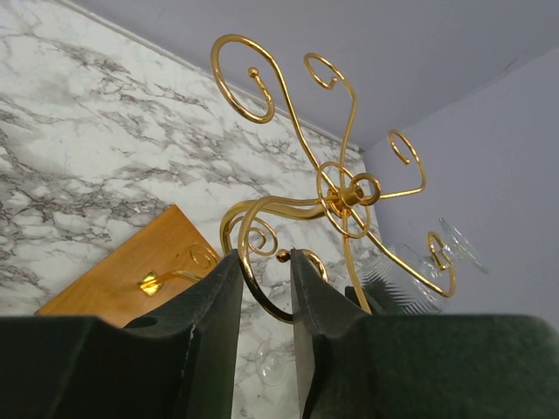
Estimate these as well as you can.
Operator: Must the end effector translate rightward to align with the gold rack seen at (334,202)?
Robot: Yep
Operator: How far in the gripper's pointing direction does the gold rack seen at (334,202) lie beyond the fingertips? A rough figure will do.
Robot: 7 cm or so.
